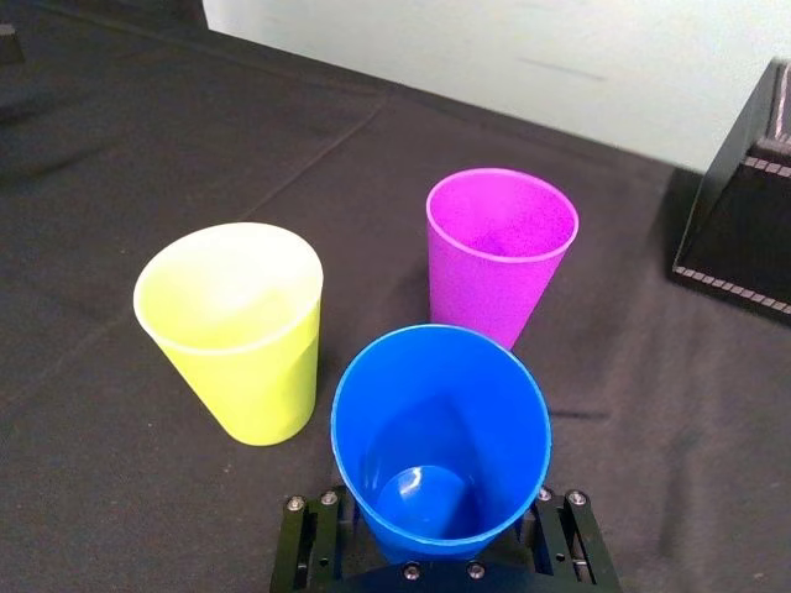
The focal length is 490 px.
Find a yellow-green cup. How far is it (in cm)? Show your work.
Pixel: (229, 297)
Endpoints: (185, 236), (314, 395)
Size in pixels = sqrt((314 - 185)**2 + (395 - 236)**2) = 205 px
Actual size ~ 8.2 cm
Depth = focal length * actual size / size in pixels = 490 * 8.2 / 205 = 19.6 cm
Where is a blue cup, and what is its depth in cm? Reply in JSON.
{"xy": [440, 420], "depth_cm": 18.1}
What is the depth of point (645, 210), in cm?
35.0
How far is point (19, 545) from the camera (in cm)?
18.4
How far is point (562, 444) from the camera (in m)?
0.22
